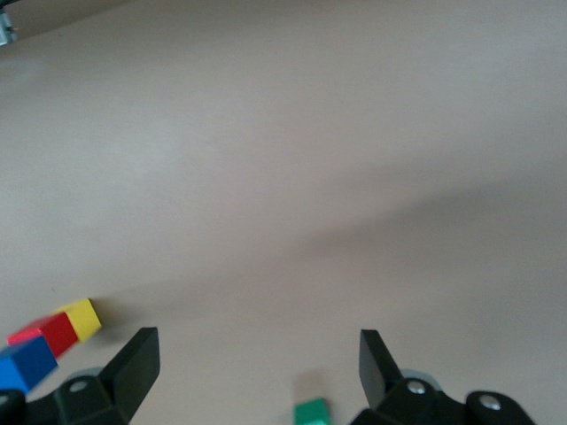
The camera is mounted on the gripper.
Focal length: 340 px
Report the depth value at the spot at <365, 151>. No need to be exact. Estimated at 47 centimetres.
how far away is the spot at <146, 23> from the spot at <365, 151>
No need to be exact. Around 34 centimetres.
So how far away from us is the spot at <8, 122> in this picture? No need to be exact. Approximately 47 centimetres.
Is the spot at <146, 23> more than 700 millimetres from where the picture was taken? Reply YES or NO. NO.
